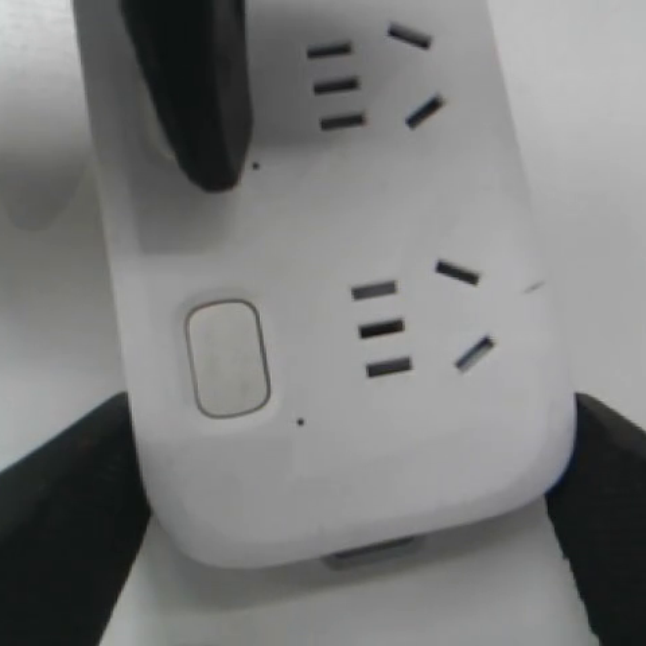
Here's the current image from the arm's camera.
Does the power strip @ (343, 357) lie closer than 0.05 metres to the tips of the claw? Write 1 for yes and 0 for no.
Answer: 1
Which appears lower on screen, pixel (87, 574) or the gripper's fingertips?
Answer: pixel (87, 574)
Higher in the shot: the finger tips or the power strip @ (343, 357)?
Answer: the power strip @ (343, 357)
